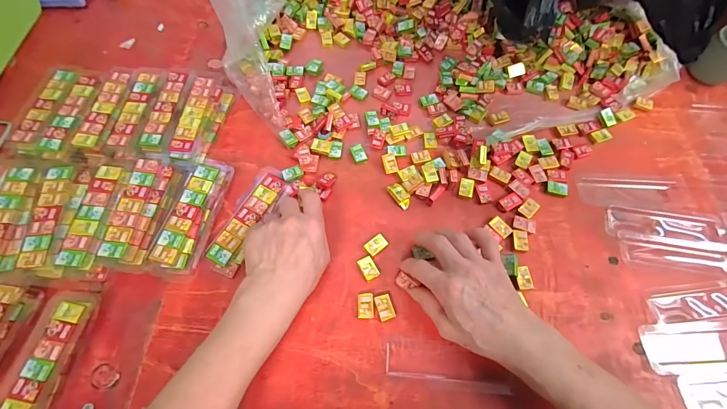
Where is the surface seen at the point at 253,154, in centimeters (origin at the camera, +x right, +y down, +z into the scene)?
(-14.9, -6.8, 44.6)

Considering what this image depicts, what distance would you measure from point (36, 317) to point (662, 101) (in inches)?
33.16

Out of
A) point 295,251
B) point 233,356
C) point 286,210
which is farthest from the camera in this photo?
point 286,210

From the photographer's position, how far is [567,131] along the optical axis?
457 mm

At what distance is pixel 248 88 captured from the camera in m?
0.48

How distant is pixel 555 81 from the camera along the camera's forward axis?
498 mm

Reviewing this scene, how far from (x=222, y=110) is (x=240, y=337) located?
323 mm

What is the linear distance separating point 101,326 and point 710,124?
2.691ft

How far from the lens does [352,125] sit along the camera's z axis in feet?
1.49

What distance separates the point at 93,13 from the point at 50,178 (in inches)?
13.92

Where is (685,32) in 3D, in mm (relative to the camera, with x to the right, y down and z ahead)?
(390, -208, 398)

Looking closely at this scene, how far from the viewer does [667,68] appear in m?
0.46

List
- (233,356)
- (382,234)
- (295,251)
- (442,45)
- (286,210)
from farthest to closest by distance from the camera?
(442,45) > (382,234) > (286,210) > (295,251) > (233,356)

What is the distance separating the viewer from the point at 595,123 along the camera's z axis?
1.517 ft

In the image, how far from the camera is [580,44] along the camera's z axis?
0.50 m

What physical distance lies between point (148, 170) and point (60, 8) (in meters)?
0.41

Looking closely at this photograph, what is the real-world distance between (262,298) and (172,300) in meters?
0.14

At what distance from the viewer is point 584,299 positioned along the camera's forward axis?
0.37m

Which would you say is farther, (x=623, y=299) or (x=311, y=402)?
(x=623, y=299)

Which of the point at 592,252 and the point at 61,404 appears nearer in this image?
the point at 61,404

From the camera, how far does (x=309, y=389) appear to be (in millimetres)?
325

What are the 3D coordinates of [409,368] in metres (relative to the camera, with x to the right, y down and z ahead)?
(0.046, 0.166, 0.333)

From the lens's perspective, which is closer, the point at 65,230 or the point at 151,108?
the point at 65,230
